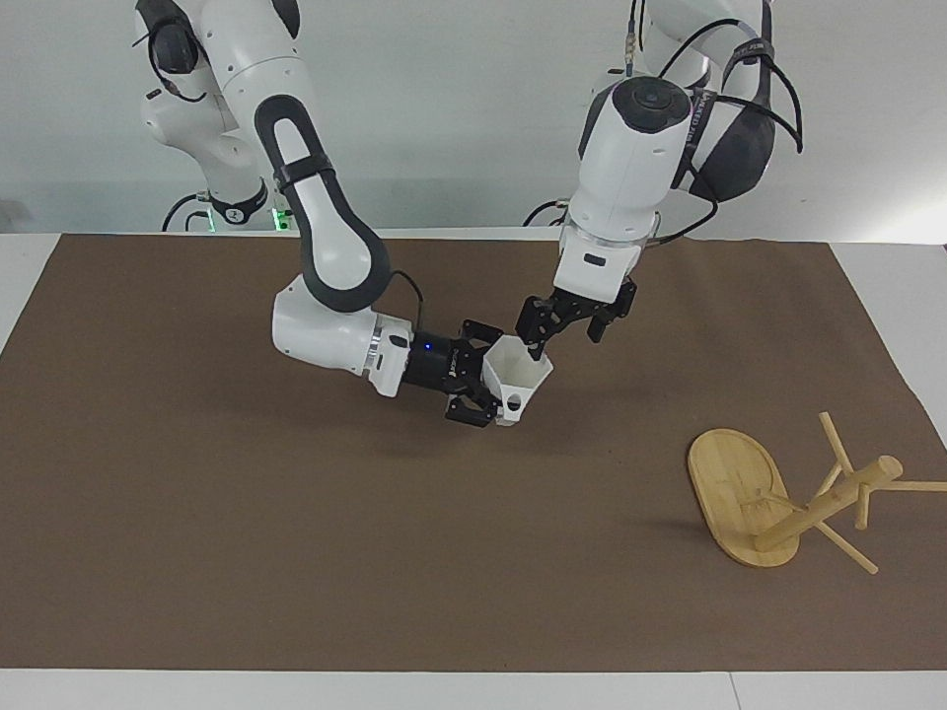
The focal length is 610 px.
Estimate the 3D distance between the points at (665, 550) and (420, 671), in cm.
38.6
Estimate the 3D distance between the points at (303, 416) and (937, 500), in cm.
100.0
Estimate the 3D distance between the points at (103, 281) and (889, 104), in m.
2.11
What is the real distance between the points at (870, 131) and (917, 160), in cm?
24.3
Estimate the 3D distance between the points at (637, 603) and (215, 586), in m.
0.58
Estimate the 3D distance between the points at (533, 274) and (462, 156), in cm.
78.1
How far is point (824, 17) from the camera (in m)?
1.53
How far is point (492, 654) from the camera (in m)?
0.79
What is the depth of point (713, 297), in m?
1.15
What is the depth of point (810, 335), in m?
1.12
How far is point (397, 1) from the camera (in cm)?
146.7
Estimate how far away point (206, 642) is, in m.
0.80
